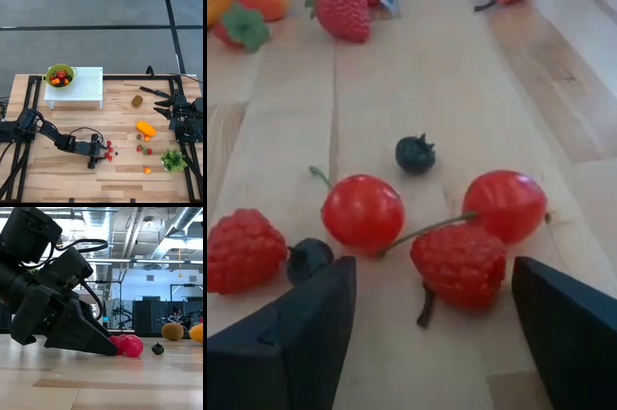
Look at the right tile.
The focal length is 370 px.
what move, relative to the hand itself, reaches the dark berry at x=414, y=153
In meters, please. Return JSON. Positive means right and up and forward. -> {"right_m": -0.008, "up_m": 0.027, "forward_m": 0.042}
